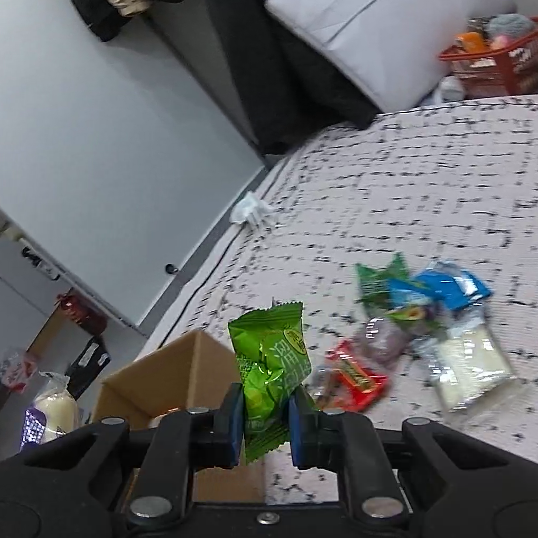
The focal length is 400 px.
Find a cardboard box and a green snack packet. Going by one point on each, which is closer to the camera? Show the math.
Cardboard box: at (193, 371), depth ≈ 31.6 cm
Green snack packet: at (272, 359), depth ≈ 13.7 cm
Compare the depths: 13.7 < 31.6
Closer to the camera: green snack packet
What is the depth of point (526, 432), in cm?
20.5
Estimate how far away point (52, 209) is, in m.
1.270
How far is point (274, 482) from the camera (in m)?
0.315
